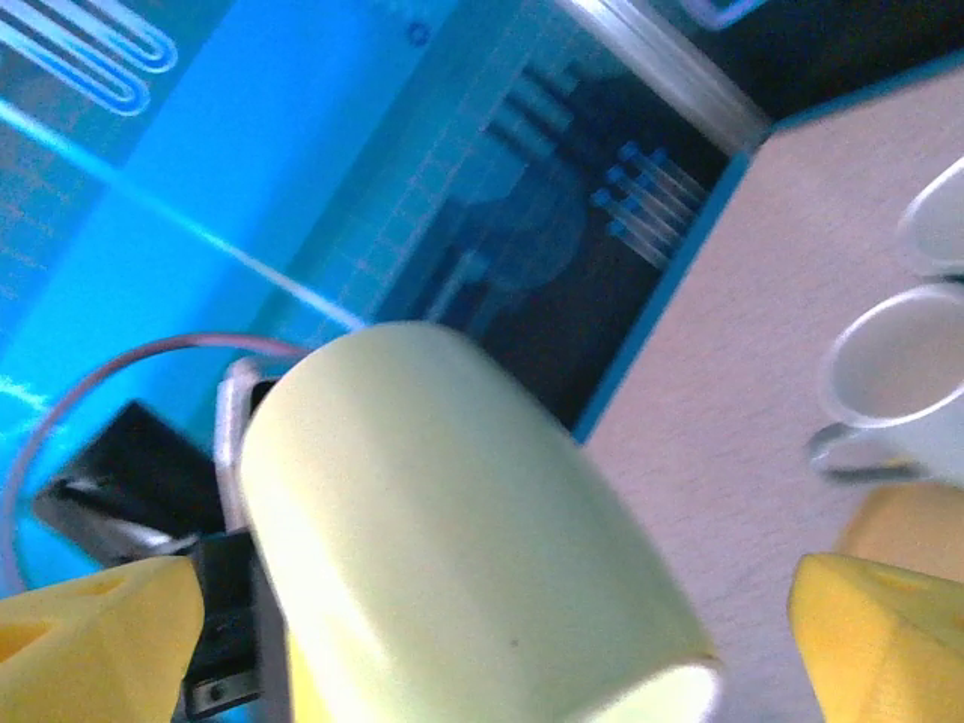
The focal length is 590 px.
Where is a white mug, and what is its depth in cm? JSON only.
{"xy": [892, 384], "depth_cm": 30.4}
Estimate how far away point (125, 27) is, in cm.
60.1
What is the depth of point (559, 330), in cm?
77.1
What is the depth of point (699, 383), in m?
0.59
